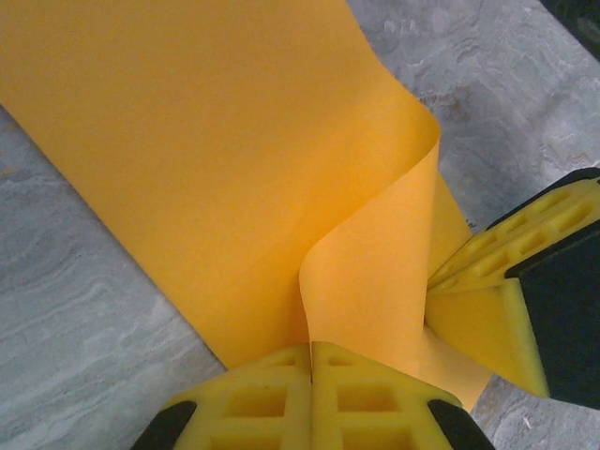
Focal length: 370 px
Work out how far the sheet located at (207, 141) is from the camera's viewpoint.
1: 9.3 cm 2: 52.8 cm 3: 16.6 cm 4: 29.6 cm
1
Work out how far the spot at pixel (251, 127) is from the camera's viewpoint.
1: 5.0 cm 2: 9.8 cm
2
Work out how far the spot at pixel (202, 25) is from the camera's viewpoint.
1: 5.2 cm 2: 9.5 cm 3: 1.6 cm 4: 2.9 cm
2
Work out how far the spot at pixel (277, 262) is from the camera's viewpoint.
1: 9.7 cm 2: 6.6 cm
1
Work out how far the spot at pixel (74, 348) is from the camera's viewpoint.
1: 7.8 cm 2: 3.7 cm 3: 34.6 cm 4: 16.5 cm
1
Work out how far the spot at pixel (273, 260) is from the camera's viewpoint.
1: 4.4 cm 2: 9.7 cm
2
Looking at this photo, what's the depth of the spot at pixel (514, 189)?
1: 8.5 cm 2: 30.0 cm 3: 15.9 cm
3
